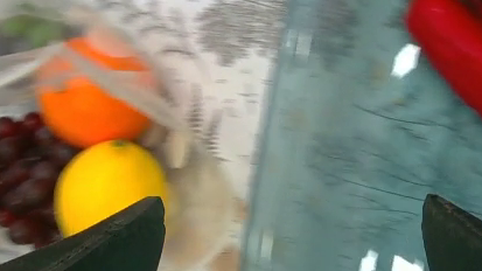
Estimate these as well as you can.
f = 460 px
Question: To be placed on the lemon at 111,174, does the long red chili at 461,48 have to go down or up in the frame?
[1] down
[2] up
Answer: 1

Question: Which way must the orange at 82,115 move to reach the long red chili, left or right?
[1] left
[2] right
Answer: 2

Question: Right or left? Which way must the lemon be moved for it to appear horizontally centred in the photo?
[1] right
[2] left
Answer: 1

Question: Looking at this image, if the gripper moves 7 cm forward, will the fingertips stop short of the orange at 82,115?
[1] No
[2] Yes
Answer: 2

